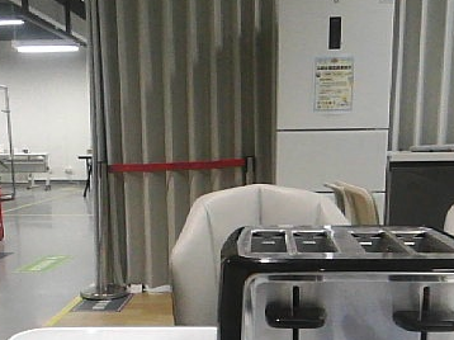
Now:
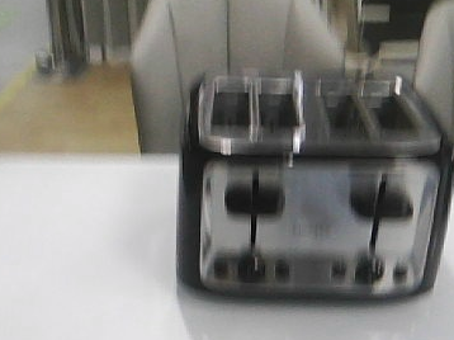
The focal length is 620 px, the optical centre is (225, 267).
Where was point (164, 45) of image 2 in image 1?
[202, 246]
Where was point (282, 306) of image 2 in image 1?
out of view
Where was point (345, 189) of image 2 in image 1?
[387, 301]
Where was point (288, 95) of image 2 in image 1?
[322, 234]
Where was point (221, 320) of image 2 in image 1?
out of view
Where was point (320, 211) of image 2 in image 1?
[363, 327]
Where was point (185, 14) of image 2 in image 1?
[222, 221]
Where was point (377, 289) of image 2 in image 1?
out of view
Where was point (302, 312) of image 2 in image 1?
out of view
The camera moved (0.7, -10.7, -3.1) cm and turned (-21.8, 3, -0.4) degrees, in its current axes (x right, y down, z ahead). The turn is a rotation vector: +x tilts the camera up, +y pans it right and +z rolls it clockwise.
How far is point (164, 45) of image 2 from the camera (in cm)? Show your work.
In image 1: (202, 246)
Lens distortion: small
Corrected for the turn = (202, 246) rotated by (21.8, -3, 0.4) degrees = (166, -7)
Shift in y = -7 − 45 = -52 px
Pixels from centre = -7 − 267 = -274 px
Depth = (focal length × move down − pixels from centre × move ahead) ÷ shift = (620 × (-10.7) − (-274) × (-3.1)) ÷ (-52) = (-6634 − 849.4) ÷ (-52) = -7483.4 ÷ (-52) = 143.9 cm
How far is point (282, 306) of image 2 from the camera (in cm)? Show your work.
In image 1: out of view, so can't triangulate
Depth ≈ 64.0 cm
